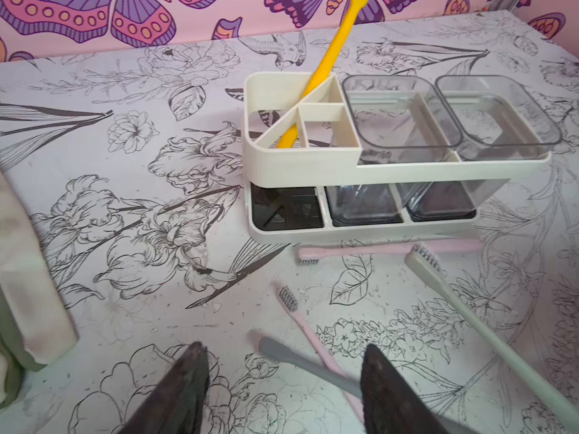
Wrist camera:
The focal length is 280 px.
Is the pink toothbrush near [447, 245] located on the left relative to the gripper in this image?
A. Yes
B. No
B
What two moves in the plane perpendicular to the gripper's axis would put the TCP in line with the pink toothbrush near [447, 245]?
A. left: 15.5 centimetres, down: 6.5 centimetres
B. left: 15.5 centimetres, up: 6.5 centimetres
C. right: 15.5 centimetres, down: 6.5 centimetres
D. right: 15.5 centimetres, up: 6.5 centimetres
C
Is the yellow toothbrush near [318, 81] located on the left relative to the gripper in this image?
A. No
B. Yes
A
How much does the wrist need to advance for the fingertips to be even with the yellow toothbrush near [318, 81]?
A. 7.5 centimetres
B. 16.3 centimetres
B
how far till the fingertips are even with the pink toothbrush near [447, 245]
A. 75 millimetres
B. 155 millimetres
B
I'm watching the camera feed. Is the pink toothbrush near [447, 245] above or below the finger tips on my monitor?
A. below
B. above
B
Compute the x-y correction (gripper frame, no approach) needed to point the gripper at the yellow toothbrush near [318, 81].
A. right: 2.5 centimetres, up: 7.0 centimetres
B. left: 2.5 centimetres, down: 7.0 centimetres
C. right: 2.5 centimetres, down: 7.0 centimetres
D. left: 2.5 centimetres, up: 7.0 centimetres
A
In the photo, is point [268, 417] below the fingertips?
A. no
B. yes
B
